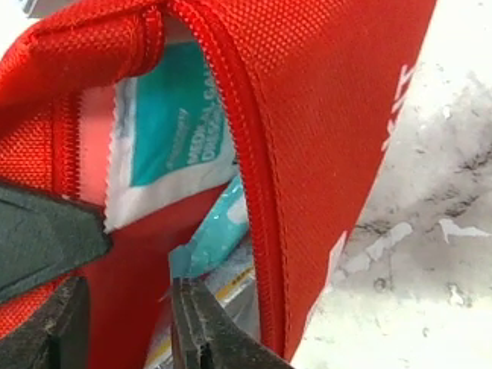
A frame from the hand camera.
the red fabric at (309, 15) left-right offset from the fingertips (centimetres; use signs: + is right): 3.7
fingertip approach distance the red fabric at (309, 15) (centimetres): 2.5
